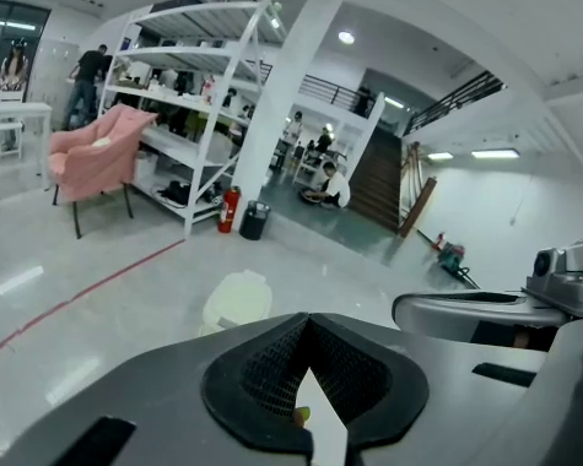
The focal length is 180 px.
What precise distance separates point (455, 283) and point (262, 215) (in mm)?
2877

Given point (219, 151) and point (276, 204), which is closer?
point (219, 151)

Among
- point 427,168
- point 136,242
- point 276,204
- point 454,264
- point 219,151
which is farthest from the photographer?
point 427,168

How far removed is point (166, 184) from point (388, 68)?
7.186 metres

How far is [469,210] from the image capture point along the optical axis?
287.8 cm

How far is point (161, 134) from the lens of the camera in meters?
1.581

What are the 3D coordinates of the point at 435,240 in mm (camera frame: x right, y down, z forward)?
(3436, 229, 3743)

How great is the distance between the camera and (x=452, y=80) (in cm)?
365.2

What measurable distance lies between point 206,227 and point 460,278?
12.165 ft

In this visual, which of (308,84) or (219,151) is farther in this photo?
(308,84)

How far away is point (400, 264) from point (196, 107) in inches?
96.10

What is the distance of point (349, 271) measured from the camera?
179.8 centimetres

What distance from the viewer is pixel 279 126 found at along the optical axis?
58.87 inches

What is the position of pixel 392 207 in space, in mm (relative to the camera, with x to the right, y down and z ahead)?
(2131, -523, 3584)

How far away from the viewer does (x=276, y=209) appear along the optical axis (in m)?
1.930

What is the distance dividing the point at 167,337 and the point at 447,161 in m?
6.581

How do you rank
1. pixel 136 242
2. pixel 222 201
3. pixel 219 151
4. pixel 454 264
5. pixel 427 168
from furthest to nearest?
pixel 427 168
pixel 454 264
pixel 222 201
pixel 219 151
pixel 136 242

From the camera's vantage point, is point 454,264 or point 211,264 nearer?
point 211,264

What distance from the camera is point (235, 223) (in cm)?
177.4

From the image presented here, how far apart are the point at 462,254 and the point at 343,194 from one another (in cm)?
225.3

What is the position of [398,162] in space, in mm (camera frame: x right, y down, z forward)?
(3189, -2108, 4815)

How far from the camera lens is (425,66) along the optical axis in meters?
3.807

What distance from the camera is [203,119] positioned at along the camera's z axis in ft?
9.971
